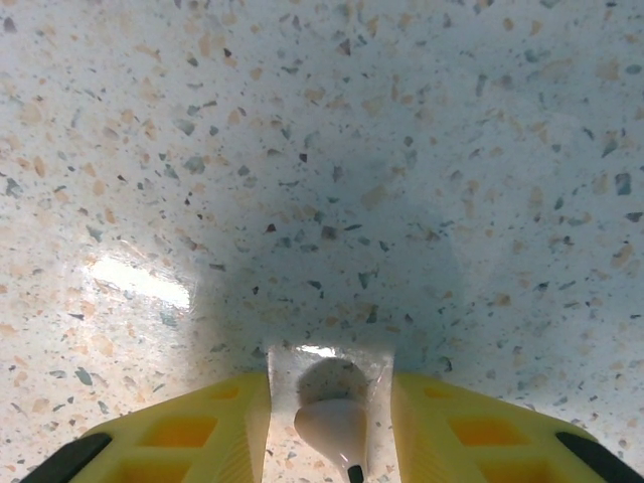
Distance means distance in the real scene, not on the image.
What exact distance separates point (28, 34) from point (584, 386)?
136 mm

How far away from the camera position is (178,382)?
0.092 metres

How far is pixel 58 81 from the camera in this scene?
70 mm

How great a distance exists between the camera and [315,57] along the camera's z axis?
0.069 meters

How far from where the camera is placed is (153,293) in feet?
0.277

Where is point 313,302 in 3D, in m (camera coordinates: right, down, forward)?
(-0.002, 0.012, 0.085)

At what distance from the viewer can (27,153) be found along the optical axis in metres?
0.074

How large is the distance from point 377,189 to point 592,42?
0.148ft

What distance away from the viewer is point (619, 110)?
72mm

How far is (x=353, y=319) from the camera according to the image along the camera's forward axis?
0.087 metres

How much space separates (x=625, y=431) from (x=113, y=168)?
0.439 feet

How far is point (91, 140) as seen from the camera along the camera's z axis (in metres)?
0.074

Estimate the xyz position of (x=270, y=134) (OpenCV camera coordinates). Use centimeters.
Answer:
(-1.0, -2.1, 7.4)

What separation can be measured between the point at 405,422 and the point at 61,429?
0.084 meters

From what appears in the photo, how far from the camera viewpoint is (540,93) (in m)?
0.071

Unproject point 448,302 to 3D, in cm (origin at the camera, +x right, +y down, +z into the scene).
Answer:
(2.7, 1.2, 8.6)

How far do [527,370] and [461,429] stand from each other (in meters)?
0.031
